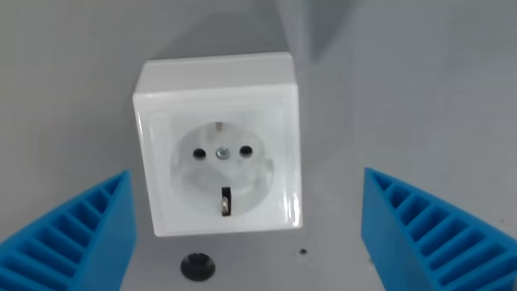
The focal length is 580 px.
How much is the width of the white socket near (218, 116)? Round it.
2 inches or so.

